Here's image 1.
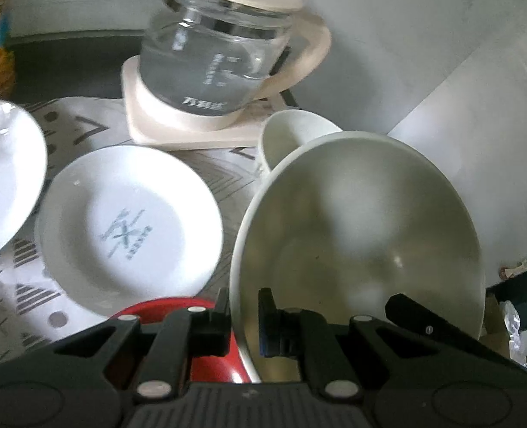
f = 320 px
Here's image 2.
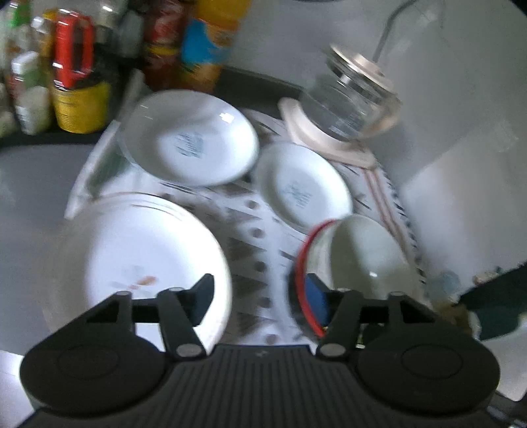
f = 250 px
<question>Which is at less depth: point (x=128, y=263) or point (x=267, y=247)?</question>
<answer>Point (x=128, y=263) is the nearer one.</answer>
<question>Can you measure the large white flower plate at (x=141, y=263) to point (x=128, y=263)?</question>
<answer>I get 15 mm.</answer>
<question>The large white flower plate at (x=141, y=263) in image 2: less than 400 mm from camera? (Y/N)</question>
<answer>Y</answer>
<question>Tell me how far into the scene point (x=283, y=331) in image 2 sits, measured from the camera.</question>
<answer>Roughly 276 mm.</answer>
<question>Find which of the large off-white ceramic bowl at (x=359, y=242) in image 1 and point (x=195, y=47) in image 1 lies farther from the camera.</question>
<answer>I'd go with point (x=195, y=47) in image 1.</answer>
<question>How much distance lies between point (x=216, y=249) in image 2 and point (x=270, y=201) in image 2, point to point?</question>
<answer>Just about 123 mm.</answer>
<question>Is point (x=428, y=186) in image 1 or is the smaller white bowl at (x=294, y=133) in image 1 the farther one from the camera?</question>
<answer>That would be the smaller white bowl at (x=294, y=133) in image 1.</answer>
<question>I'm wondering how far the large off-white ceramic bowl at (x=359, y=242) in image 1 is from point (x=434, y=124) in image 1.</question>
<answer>They're about 803 mm apart.</answer>
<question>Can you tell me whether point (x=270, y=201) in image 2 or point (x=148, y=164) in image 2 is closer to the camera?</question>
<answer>Point (x=148, y=164) in image 2 is closer to the camera.</answer>
